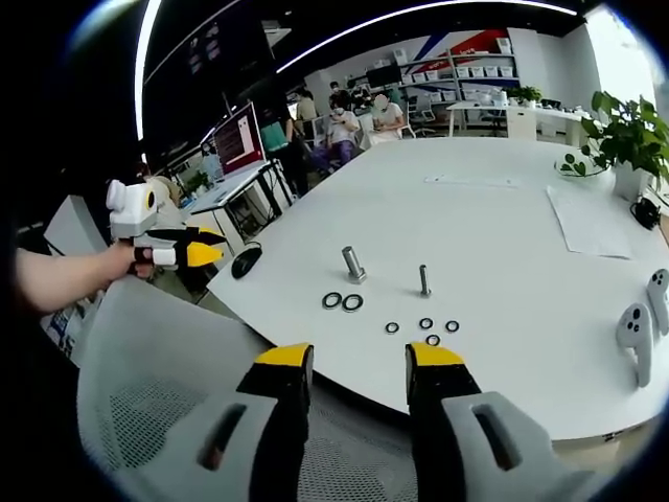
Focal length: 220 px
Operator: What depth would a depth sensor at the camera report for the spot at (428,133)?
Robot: The range from the camera to the spot at (428,133) is 431.9 centimeters.
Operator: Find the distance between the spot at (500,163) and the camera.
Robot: Looking through the camera, the spot at (500,163) is about 59.4 centimeters away.
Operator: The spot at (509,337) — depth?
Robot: Measured from the camera, the spot at (509,337) is 21.4 centimeters away.
